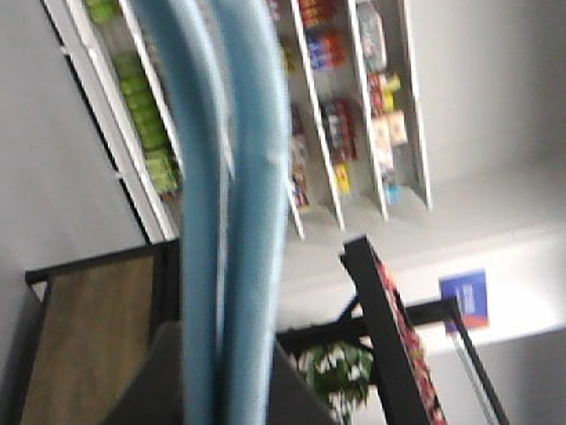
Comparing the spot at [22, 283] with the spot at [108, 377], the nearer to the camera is the spot at [108, 377].
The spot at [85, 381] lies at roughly 2.13 meters from the camera.
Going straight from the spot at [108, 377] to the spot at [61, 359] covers 0.22 meters.
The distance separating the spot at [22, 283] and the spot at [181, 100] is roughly 2.71 meters.
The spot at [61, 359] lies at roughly 2.23 meters from the camera.
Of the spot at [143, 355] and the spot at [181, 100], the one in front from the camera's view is the spot at [181, 100].
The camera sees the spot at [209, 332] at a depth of 0.08 meters.
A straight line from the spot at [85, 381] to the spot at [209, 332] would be 2.20 meters long.
